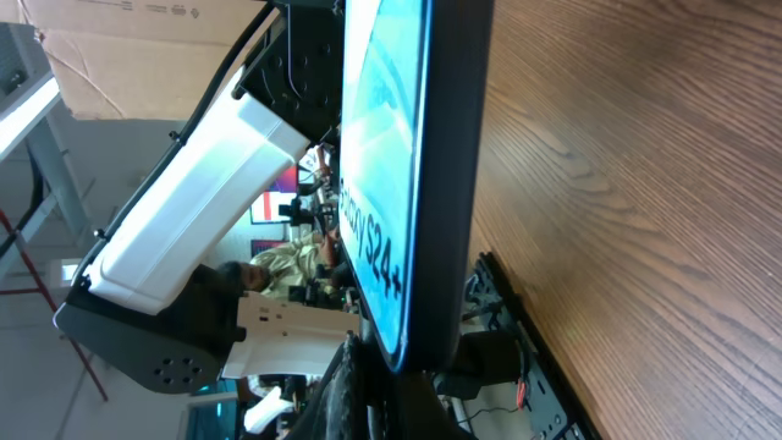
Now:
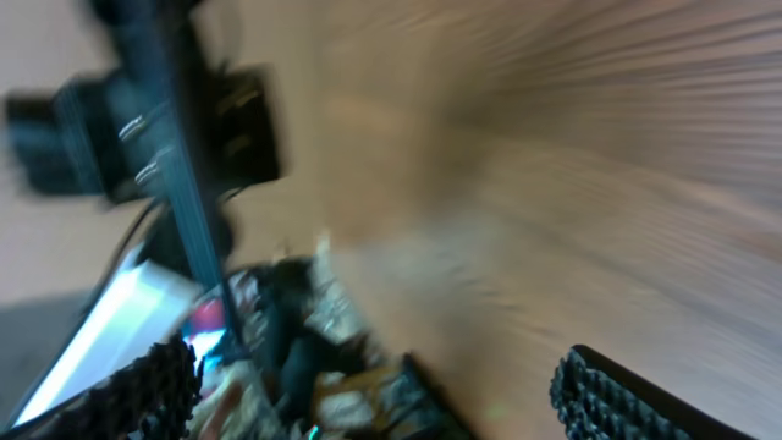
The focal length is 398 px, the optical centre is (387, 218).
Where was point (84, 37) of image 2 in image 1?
out of view
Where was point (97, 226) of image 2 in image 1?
[195, 59]
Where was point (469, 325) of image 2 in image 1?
[575, 241]
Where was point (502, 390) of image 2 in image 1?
[595, 317]
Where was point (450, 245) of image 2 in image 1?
[579, 145]
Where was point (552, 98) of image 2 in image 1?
out of view
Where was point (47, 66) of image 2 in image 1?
out of view
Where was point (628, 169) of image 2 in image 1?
out of view
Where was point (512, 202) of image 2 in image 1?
[700, 100]
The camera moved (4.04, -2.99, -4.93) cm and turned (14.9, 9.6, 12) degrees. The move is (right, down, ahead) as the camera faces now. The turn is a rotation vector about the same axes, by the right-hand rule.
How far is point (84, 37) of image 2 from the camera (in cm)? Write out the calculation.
In image 1: out of view, so can't triangulate
Depth by eye ≈ 65.8 cm
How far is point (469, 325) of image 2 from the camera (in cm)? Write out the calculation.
In image 1: (575, 241)
Lens distortion: small
With the camera's turn undone = (575, 241) rotated by (-14.9, -9.6, -12) degrees = (515, 311)
Shift in x = 515 - 469 = 46 px
Pixels from centre = 515 - 387 = 128 px
Depth = (focal length * move right - pixels from centre * move ahead) / shift = (398 * 4.04 - 128 * (-4.93)) / 46 = (1607.92 - (-631.04)) / 46 = 2238.96 / 46 = 48.7 cm
